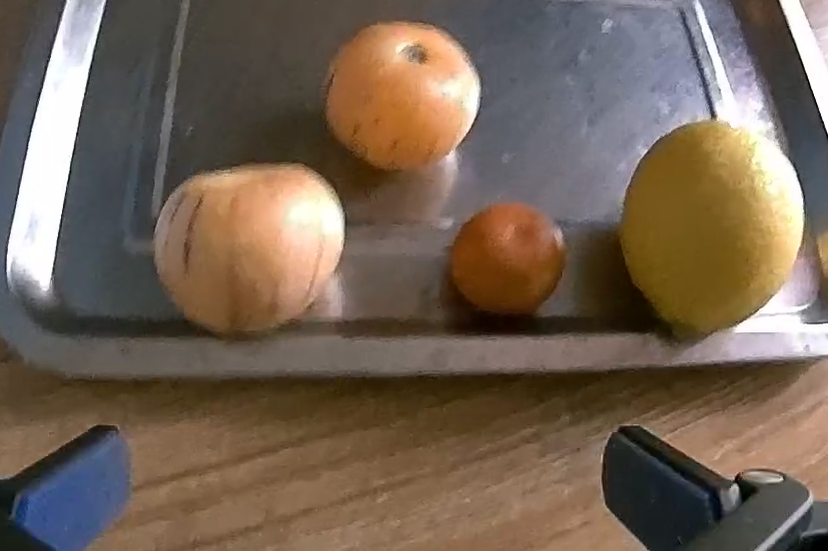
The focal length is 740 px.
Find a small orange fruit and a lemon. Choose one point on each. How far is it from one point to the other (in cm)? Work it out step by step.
Small orange fruit: at (401, 86), depth ≈ 21.4 cm
Lemon: at (711, 217), depth ≈ 18.9 cm
Difference in the image plane ≈ 9.4 cm
Depth difference = 21.4 − 18.9 = 2.5 cm
Straight-line distance = √(difference in the image plane² + depth difference²) = √(9.4² + 2.5²) = 9.7 cm
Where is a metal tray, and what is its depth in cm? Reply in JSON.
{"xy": [196, 19], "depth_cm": 26.9}
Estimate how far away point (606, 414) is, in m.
0.217
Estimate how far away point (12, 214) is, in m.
0.220
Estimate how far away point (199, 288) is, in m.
0.189
